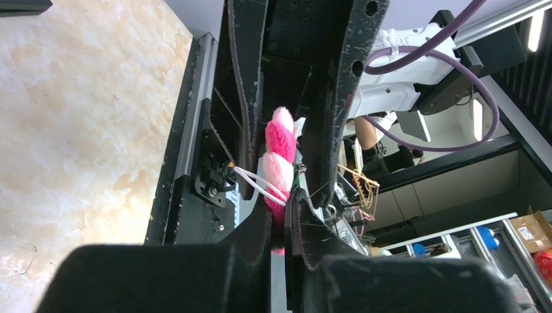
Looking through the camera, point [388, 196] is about 4.3m away.
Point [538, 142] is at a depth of 3.5m.
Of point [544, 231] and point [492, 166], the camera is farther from point [492, 166].
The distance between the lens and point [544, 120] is 3.4m.
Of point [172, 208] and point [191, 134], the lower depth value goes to point [172, 208].
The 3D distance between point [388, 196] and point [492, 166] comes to 1.4m.
